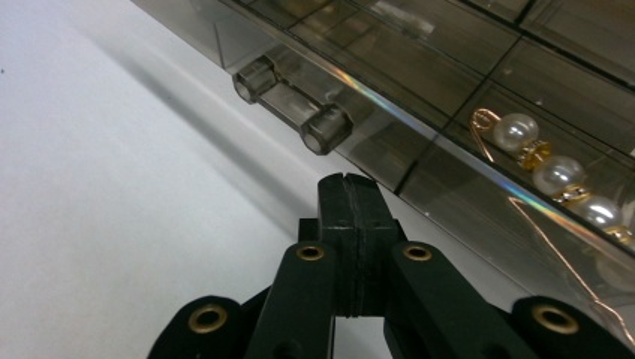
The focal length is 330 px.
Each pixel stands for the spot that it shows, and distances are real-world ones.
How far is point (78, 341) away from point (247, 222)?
2.57 inches

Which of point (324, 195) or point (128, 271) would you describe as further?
point (128, 271)

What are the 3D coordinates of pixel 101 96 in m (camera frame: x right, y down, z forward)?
(-0.102, -0.039, 0.153)

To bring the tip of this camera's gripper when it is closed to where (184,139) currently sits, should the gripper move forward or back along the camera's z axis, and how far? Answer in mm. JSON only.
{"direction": "forward", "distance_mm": 31}

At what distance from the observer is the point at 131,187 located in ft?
0.43

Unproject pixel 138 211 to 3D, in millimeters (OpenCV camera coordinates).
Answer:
(-69, 13, 126)

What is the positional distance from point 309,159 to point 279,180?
1.7 centimetres

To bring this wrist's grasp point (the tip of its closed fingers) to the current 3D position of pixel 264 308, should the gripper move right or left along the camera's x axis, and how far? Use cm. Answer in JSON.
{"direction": "left", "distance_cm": 1.8}

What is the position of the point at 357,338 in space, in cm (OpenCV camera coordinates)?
(1.4, 5.4, 10.9)

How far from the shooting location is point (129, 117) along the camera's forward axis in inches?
5.83

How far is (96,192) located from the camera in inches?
5.08

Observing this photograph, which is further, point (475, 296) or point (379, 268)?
point (379, 268)

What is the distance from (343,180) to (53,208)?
11.3 cm

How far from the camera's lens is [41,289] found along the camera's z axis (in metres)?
0.11

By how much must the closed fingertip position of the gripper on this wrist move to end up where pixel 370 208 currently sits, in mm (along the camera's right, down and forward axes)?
(5, 1, -28)

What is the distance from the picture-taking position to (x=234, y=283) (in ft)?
0.38

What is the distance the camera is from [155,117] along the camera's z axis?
0.15 meters

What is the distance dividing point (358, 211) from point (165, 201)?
0.08m

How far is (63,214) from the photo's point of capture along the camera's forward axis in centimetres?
12.4

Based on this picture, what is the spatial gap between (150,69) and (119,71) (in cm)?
1.5

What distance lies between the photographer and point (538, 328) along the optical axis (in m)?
0.05

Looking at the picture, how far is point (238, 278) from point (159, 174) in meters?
0.06

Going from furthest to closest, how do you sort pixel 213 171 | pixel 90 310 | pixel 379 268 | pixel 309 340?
pixel 213 171, pixel 90 310, pixel 379 268, pixel 309 340

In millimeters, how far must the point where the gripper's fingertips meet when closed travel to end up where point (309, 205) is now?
23

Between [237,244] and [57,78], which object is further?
[57,78]

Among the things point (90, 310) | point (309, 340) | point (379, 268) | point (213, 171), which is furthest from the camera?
point (213, 171)

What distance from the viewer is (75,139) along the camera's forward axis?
14.0cm
